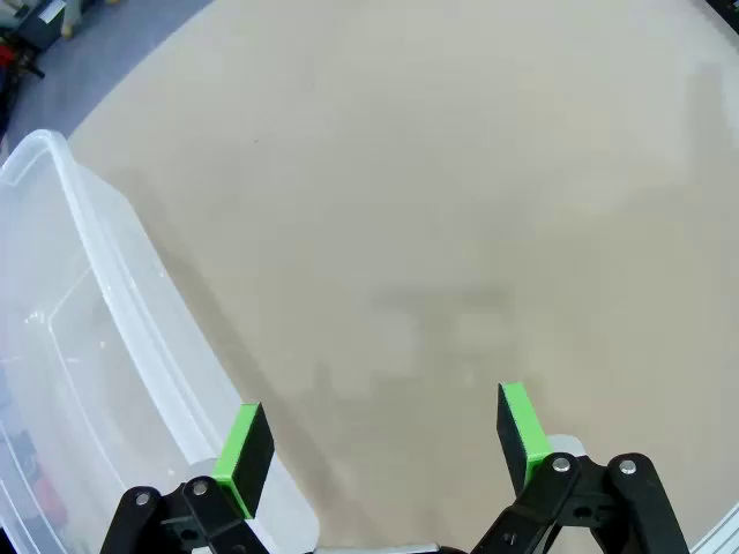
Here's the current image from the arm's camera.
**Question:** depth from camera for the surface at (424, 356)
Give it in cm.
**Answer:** 24.4 cm from the camera.

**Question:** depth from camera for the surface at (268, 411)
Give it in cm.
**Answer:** 25.5 cm from the camera.

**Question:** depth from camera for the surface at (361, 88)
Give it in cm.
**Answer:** 27.0 cm from the camera.

